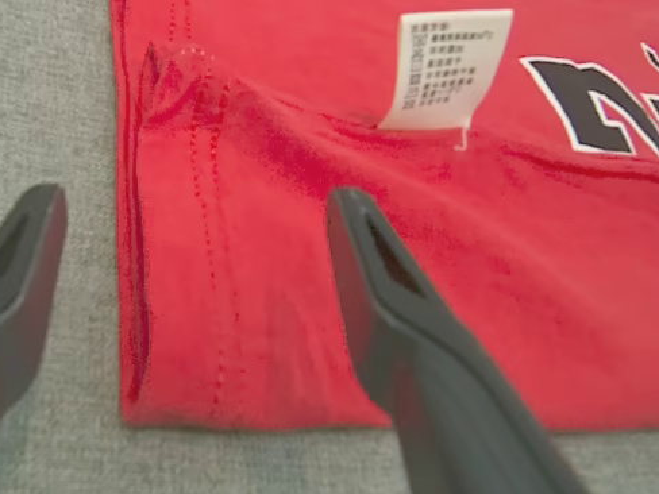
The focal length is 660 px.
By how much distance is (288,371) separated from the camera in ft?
0.420

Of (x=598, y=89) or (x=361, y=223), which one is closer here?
(x=361, y=223)

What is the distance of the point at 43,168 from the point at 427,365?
3.49 inches

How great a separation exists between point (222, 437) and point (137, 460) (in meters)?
0.016

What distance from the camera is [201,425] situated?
120 mm

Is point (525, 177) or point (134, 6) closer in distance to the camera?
point (134, 6)

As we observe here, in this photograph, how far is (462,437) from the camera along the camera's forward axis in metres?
0.073

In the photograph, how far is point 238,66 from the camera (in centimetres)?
16.5

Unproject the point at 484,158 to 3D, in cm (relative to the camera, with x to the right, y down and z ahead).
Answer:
(4.0, -2.4, 18.5)

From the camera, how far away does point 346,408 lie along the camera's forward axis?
0.434 feet

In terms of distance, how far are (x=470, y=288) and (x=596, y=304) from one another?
0.109 ft

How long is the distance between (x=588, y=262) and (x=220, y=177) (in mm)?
99

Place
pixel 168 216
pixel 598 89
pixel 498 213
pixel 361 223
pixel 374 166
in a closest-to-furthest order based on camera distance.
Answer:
pixel 361 223, pixel 168 216, pixel 374 166, pixel 498 213, pixel 598 89

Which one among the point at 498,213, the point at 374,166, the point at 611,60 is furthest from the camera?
the point at 611,60

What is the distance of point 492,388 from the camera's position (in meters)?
0.077

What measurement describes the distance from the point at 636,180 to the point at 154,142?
0.145 metres

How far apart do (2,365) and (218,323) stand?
50 millimetres

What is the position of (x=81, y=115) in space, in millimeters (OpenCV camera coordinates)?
(-55, -29, 139)

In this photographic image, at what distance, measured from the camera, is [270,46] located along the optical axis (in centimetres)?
17.7

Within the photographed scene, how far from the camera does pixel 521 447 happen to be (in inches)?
2.82

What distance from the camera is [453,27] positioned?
14.6cm

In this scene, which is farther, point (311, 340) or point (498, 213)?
point (498, 213)

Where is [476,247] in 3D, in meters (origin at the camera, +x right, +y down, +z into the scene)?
(0.032, 0.000, 0.162)
